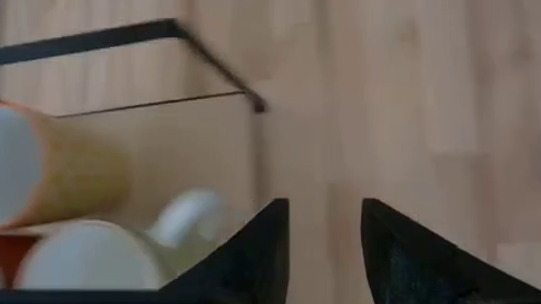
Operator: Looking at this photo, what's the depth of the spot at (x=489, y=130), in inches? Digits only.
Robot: 12.6
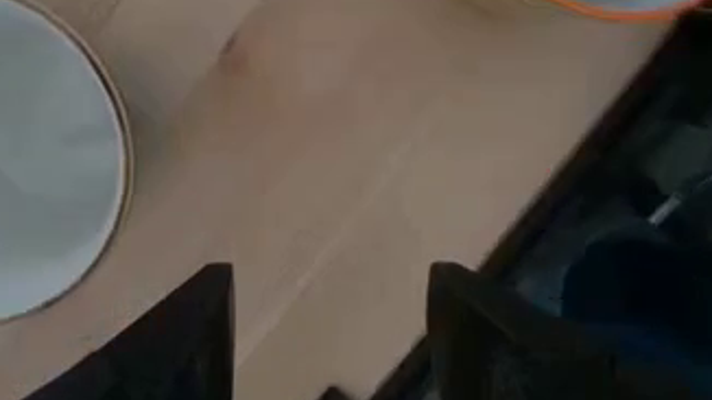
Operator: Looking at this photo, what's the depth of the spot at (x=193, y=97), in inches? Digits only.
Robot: 11.7
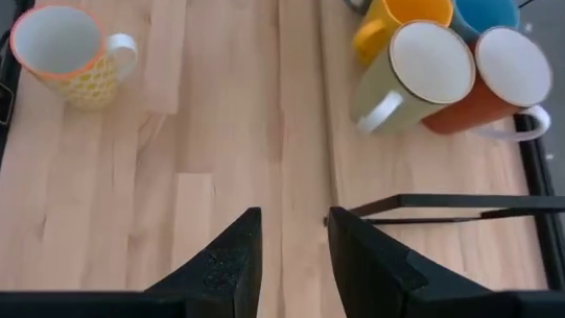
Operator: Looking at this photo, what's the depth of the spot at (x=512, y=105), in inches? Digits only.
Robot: 14.3
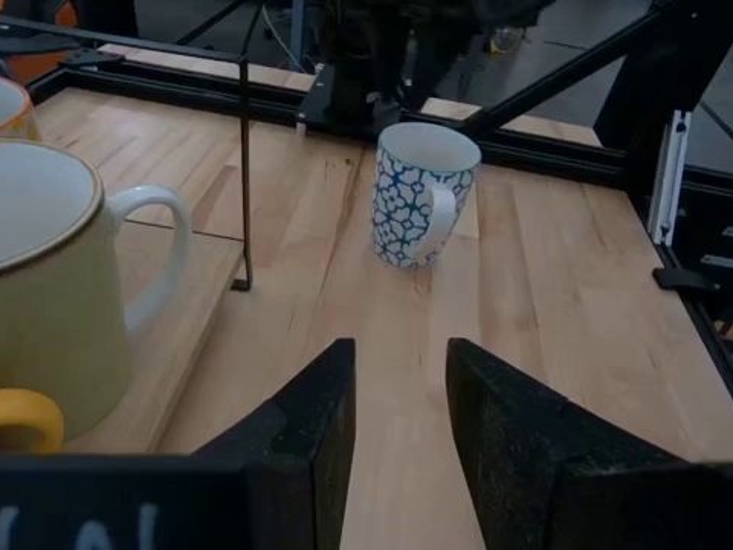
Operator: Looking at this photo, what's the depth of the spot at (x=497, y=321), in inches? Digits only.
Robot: 16.3
